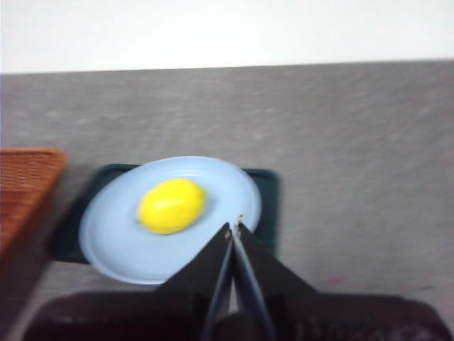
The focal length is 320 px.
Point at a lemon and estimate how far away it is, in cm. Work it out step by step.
Position in the image: (171, 204)
Edge pixels: (147, 228), (195, 183)
Span in pixels = sqrt((195 - 147)^2 + (228 - 183)^2) = 66 px
Physical span: about 7.2 cm
Depth = focal length * physical span / span in pixels = 320 * 7.2 / 66 = 34.9 cm
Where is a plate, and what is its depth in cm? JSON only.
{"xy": [114, 242], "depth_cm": 36.2}
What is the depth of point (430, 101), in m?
0.568
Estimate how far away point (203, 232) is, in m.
0.371
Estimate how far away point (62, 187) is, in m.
0.462
